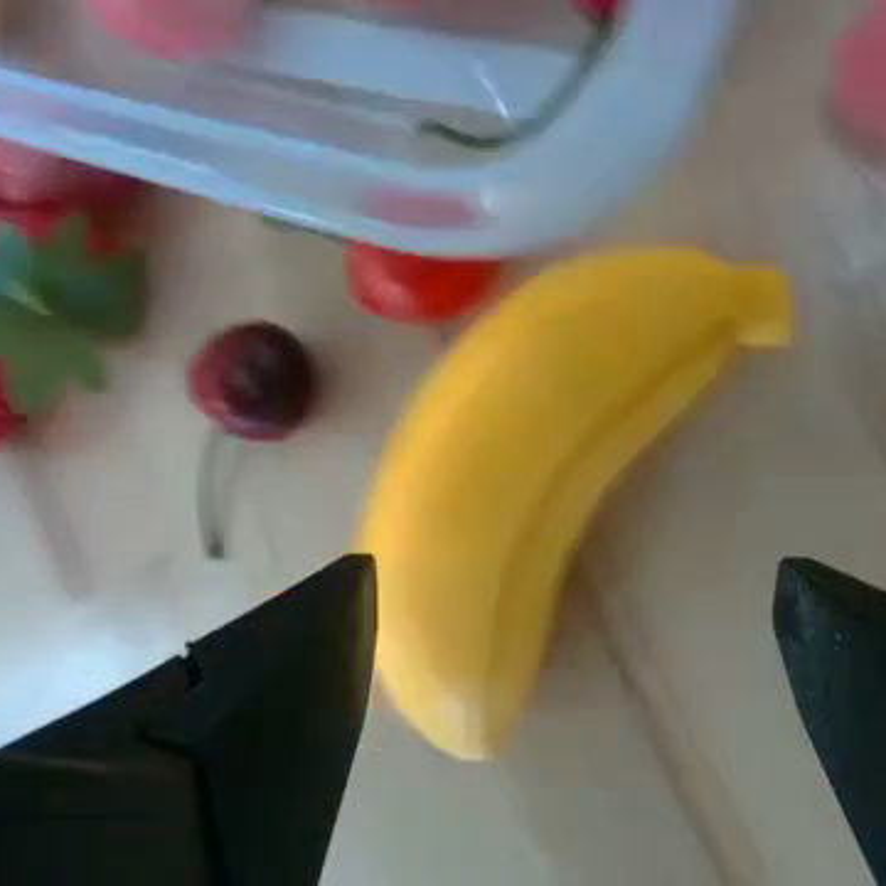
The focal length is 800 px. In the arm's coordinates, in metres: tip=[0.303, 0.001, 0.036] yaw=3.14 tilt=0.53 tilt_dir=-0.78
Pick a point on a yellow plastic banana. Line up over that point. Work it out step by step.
Yellow plastic banana: at (537, 468)
Spot straight below the gripper: (638, 560)
Error right in the picture ≈ -0.007 m
Error up in the picture ≈ 0.016 m
Picture right, in the arm's axes = (cos(yaw), sin(yaw)) = (cos(3.14), sin(3.14)) = (-1.000, 0.002)
Picture up, in the arm's axes = (-sin(yaw), cos(yaw)) = (-0.002, -1.000)
Move = error right × picture right + error up × picture up = -0.007 × (-1.000, 0.002) + 0.016 × (-0.002, -1.000) = (0.007, -0.016) m
Goal = tip + move = (0.303, 0.001) + (0.007, -0.016) = (0.310, -0.015) m
Length of the move = √(0.007² + (-0.016)²) = 0.017 m
Lined up before moving (within 0.02 m)? 0.017 < 0.02, so yes
